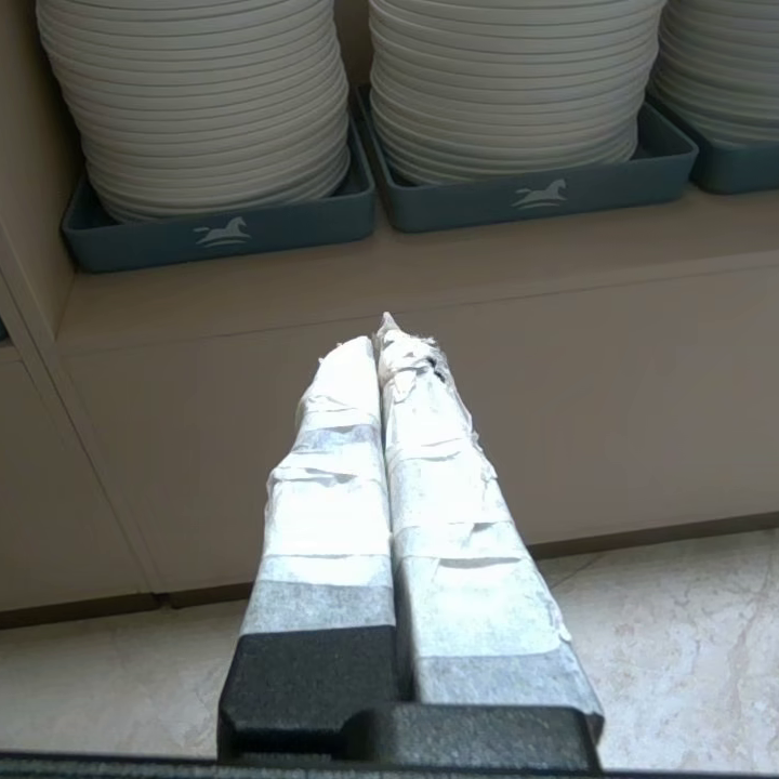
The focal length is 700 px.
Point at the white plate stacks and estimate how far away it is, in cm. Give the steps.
Location: (209, 97)
Edge pixels: (69, 109), (346, 109)
Size in pixels = 346 - 69 = 277 px
True size ≈ 21.9 cm
Distance = focal length · true size / size in pixels = 700 · 21.9 / 277 = 55.3 cm
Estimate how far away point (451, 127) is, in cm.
55.5
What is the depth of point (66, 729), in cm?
70.4
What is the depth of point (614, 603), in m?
0.743
